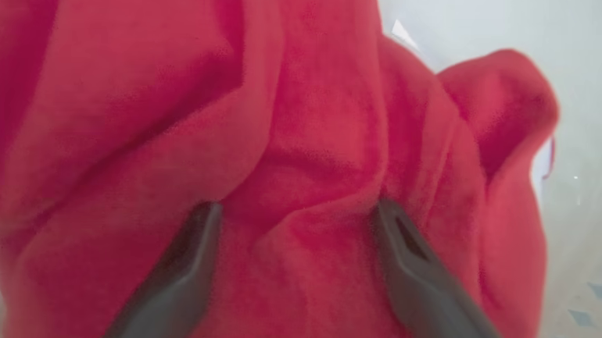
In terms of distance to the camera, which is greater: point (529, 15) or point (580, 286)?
point (529, 15)
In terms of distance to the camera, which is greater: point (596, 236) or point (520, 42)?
point (520, 42)
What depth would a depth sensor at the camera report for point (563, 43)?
15.4 centimetres
